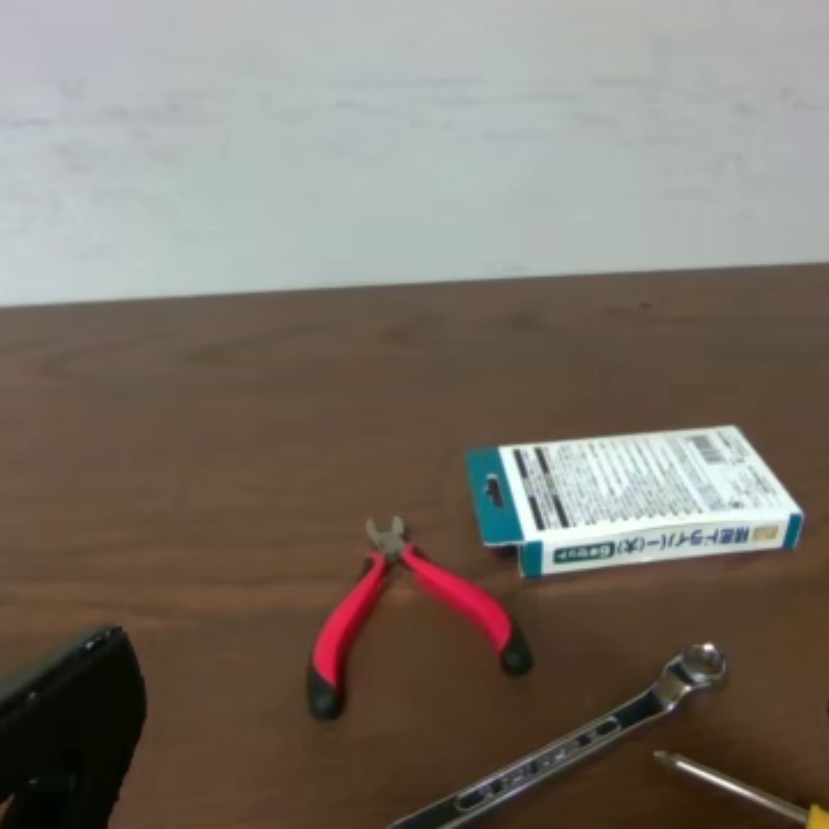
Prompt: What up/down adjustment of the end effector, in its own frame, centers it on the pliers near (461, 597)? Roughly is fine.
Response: Shift 5 inches down.

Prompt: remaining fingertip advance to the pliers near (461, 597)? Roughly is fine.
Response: Looks like 7 inches.

